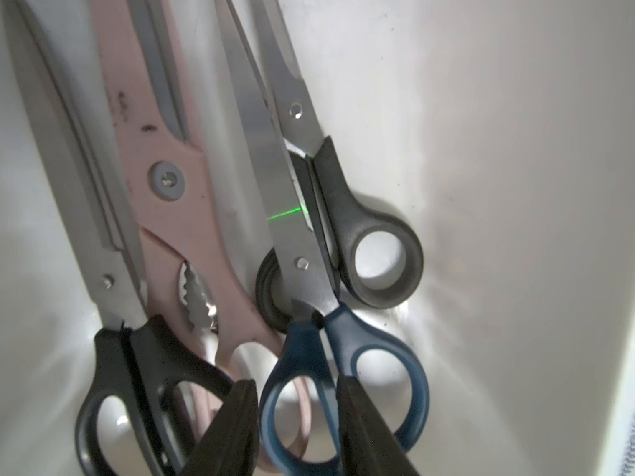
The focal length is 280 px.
How far the fingers are from the scissors @ [319, 312]?
A) 9 inches
B) 2 inches
C) 1 inch
D) 4 inches
C
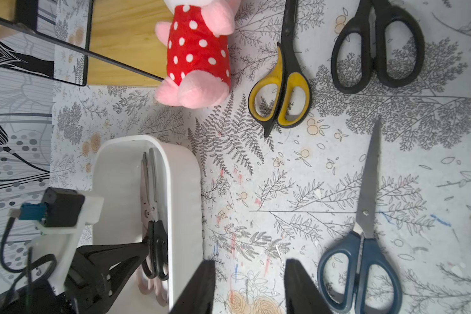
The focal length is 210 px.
How far the fingers are from the blue scissors @ [348, 247]?
A) 11 inches
B) 5 inches
C) 8 inches
B
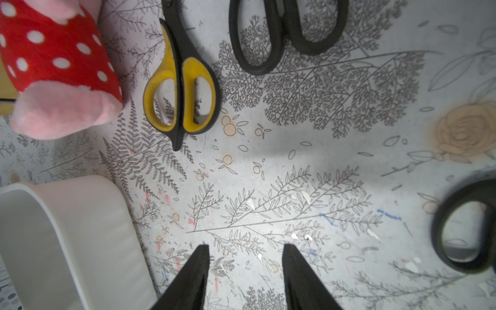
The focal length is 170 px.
How far the fingers are from the black-handled scissors @ [283, 26]?
A) 5 inches
B) 3 inches
C) 9 inches
D) 1 inch
A
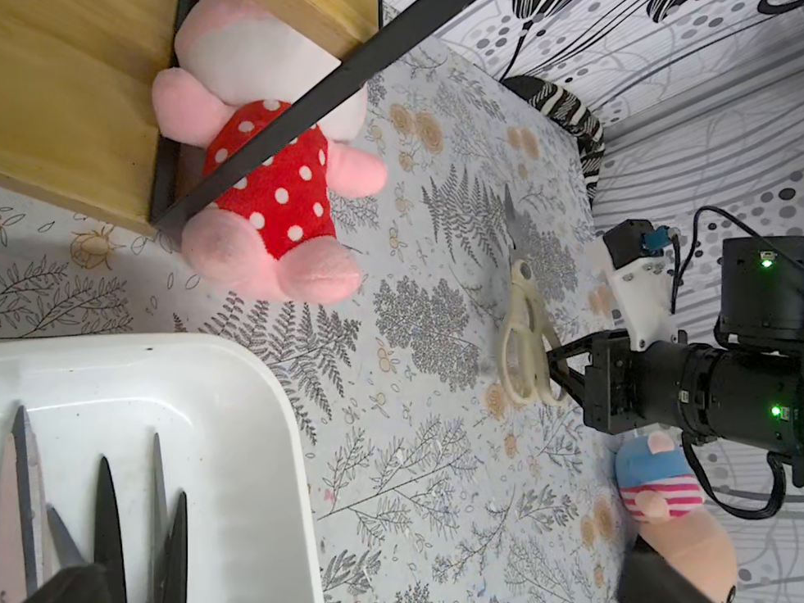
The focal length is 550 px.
How far the fingers are from the plush toy @ [258, 242]?
A) 17 inches
B) 4 inches
C) 8 inches
C
